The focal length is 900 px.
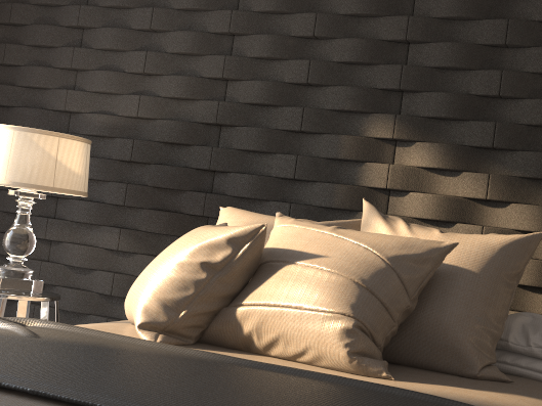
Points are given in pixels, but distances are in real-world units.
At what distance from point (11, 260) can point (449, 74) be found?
1.87 metres

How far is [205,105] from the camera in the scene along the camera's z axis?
3.91m

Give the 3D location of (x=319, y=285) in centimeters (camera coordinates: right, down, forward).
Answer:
(14, 23, 251)

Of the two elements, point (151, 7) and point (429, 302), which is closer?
point (429, 302)

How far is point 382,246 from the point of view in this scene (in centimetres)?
261

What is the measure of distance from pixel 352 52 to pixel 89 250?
1479 mm

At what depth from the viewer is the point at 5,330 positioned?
2.37 metres

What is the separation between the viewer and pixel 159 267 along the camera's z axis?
8.80 ft

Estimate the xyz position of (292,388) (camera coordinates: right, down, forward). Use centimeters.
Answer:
(5, 41, 199)

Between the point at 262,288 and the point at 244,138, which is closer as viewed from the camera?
the point at 262,288

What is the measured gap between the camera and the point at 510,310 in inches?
130

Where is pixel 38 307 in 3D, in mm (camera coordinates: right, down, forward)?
(-1047, 471, 4185)

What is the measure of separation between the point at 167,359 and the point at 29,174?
151 centimetres

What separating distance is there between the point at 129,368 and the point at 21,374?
9.7 inches

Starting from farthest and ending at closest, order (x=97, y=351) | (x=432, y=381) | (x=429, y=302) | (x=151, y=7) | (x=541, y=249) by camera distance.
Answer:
(x=151, y=7), (x=541, y=249), (x=429, y=302), (x=432, y=381), (x=97, y=351)

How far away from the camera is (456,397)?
7.35ft

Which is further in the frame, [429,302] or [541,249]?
[541,249]

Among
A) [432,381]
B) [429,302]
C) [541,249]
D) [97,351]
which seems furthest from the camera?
[541,249]

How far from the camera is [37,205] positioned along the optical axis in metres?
4.27

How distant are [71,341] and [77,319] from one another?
188 centimetres

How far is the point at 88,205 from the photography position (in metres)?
4.11

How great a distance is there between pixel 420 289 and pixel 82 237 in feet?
6.56

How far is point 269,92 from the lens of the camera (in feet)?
12.4
